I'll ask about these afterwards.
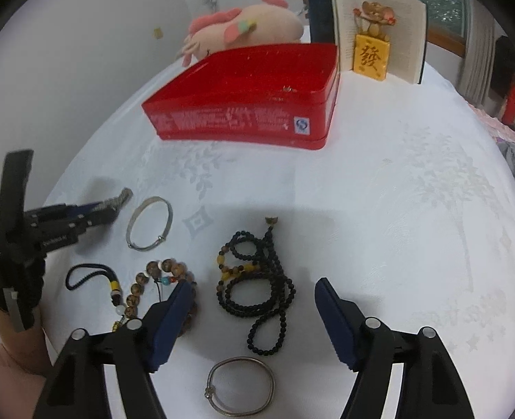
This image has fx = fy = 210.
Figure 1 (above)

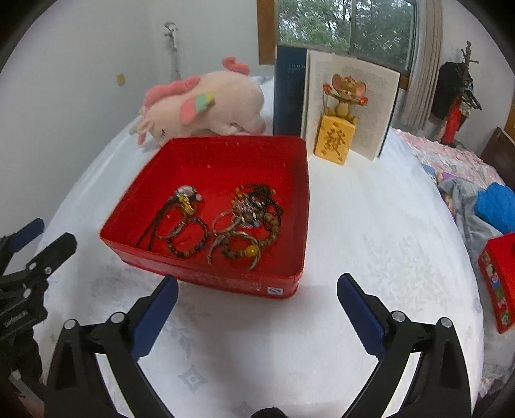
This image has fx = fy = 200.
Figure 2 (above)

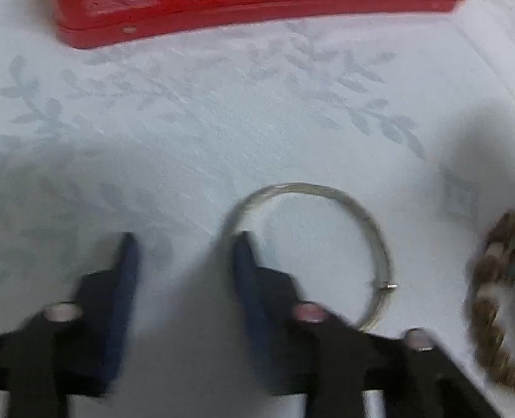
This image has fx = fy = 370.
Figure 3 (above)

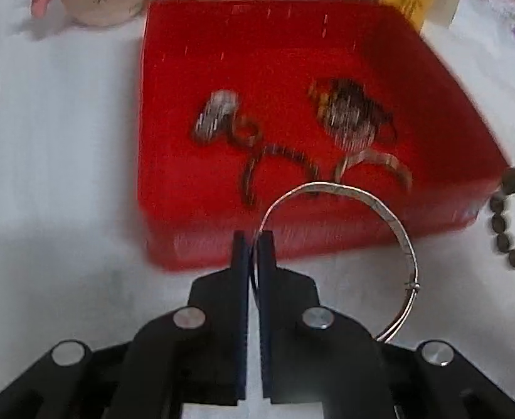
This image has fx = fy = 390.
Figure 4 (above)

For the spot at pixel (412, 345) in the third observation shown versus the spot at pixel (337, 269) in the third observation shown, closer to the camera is the spot at pixel (412, 345) in the third observation shown.
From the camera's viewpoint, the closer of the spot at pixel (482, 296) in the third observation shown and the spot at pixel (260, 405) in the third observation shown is the spot at pixel (260, 405) in the third observation shown.
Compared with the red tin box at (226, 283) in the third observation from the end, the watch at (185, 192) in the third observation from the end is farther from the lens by one hundred eleven millimetres.
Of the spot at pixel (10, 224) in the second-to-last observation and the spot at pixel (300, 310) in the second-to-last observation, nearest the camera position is the spot at pixel (300, 310) in the second-to-last observation.
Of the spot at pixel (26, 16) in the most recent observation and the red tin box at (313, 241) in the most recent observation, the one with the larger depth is the spot at pixel (26, 16) in the most recent observation.
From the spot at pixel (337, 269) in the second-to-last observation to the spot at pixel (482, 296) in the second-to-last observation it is sixty-nine millimetres.
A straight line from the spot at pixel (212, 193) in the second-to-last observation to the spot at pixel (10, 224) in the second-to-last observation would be seventy-eight millimetres long.
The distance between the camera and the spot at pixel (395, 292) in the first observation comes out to one hundred nineteen millimetres.
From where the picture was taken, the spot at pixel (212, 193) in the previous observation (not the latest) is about one hundred thirty-three millimetres away.
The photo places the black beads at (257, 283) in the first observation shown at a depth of one hundred forty-six millimetres.
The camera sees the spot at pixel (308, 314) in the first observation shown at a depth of one hundred twenty-six millimetres.
